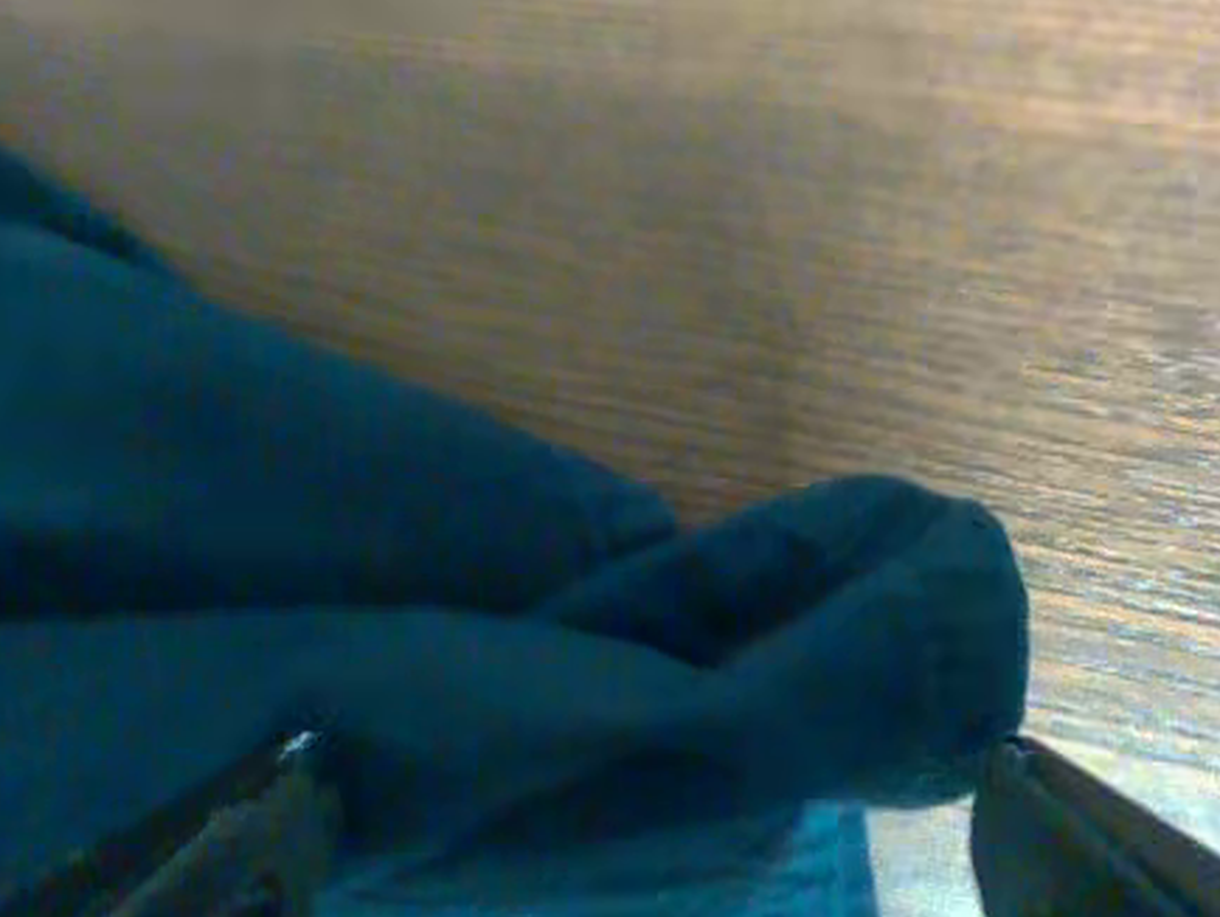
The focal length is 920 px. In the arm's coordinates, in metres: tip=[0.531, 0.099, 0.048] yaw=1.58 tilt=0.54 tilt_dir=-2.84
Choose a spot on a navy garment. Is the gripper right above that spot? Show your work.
Navy garment: pixel (147, 538)
Going straight down, the gripper lands at: (687, 722)
Offset right in the image: about -0.095 m
Offset up in the image: about 0.024 m
Image right, in the arm's axes = (cos(yaw), sin(yaw)) = (cos(1.58), sin(1.58)) = (-0.009, 1.000)
Image up, in the arm's axes = (-sin(yaw), cos(yaw)) = (-1.000, -0.009)
Move = offset right * image right + offset up * image up = -0.095 * (-0.009, 1.000) + 0.024 * (-1.000, -0.009) = (-0.023, -0.095) m
Goal = tip + move = (0.531, 0.099) + (-0.023, -0.095) = (0.508, 0.004) m
Length of the move = sqrt((-0.023)^2 + (-0.095)^2) = 0.098 m
Lined up (within 0.02 m)? 0.098 >= 0.02, so no
